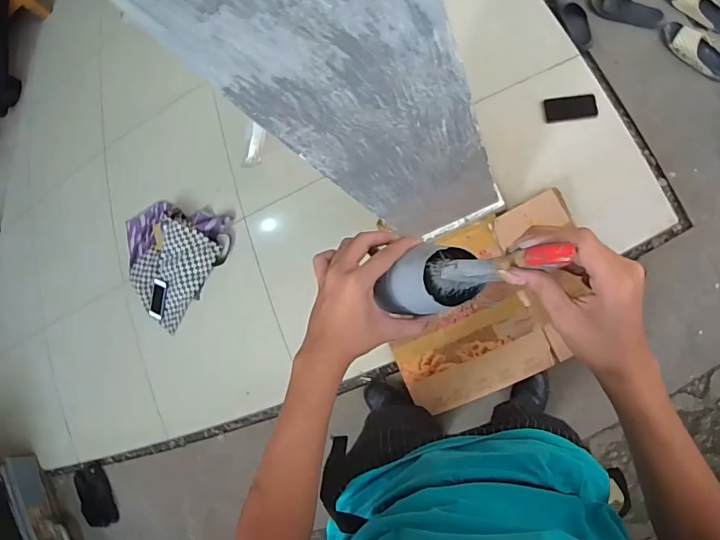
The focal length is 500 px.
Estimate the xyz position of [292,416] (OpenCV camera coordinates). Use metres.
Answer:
(-0.062, 0.131, 0.430)

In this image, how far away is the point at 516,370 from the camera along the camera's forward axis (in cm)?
125.0

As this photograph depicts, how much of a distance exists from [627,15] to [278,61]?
132.1 cm

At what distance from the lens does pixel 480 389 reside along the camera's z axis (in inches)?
50.49

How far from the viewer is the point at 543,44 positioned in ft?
4.238

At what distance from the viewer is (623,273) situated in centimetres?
28.6

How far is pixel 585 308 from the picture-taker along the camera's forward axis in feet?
1.033

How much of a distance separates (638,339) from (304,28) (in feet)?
1.332

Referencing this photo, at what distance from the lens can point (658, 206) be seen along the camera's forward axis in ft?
3.925

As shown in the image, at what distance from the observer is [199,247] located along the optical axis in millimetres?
1591

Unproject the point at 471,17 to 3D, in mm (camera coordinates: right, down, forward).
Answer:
(335, -778, 1375)

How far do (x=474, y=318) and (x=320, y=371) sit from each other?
91.3cm

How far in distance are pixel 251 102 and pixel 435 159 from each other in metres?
0.416

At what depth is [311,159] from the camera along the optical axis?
2.300 feet

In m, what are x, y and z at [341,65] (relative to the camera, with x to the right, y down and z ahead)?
(-0.025, -0.223, 0.516)

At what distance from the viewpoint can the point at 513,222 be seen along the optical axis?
1.230 meters

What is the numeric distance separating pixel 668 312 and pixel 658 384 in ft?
3.619
